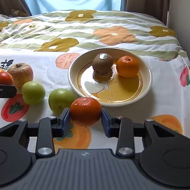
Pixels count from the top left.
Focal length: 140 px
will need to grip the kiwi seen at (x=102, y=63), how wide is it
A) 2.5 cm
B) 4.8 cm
B
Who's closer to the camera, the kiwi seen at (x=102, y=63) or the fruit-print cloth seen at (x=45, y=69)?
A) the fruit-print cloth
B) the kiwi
B
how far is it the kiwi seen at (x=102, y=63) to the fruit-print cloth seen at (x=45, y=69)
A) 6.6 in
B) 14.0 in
A
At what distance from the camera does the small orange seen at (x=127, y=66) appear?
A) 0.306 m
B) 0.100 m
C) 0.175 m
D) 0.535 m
A
